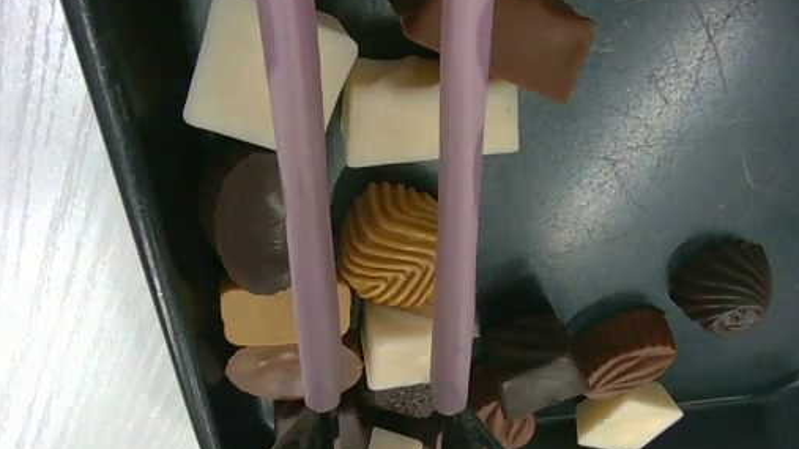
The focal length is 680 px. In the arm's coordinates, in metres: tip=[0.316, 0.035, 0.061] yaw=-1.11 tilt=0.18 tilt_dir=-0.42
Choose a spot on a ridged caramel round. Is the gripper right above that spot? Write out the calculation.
Ridged caramel round: pixel (390, 243)
Going straight down, the gripper lands at: (371, 303)
Offset right in the picture ≈ 0.005 m
Offset up in the picture ≈ 0.019 m
Picture right, in the arm's axes = (cos(yaw), sin(yaw)) = (cos(-1.11), sin(-1.11)) = (0.445, -0.896)
Picture up, in the arm's axes = (-sin(yaw), cos(yaw)) = (0.896, 0.445)
Move = offset right × picture right + offset up × picture up = 0.005 × (0.445, -0.896) + 0.019 × (0.896, 0.445) = (0.019, 0.004) m
New position = tip + move = (0.316, 0.035) + (0.019, 0.004) = (0.335, 0.039) m
Length of the move = √(0.019² + 0.004²) = 0.019 m
Lined up (within 0.02 m)? 0.019 < 0.02, so yes
